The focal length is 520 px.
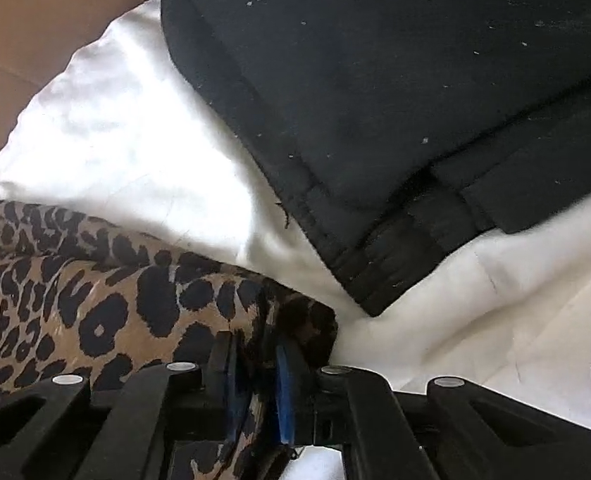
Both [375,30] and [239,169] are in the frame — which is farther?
[239,169]

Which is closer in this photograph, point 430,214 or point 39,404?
point 39,404

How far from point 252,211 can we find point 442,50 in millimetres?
89

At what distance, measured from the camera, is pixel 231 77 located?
0.204 meters

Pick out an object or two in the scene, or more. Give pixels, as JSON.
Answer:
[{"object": "garment", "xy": [19, 306]}]

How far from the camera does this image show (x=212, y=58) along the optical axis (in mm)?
215

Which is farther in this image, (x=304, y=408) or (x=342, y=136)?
(x=342, y=136)

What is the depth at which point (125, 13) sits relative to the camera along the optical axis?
12.32 inches

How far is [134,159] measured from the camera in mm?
249

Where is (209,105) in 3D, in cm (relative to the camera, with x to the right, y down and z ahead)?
(-3.6, -5.6, 21.3)

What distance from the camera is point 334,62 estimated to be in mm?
163

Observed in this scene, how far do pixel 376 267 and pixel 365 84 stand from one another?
56 millimetres

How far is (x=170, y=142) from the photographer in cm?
23.5

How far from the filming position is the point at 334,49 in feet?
0.538

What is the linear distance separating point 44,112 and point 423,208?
0.859 ft

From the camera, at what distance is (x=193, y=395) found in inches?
3.70

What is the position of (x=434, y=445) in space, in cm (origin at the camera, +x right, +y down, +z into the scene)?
(2.2, 3.2, 7.6)

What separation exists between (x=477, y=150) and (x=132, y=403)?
0.353ft
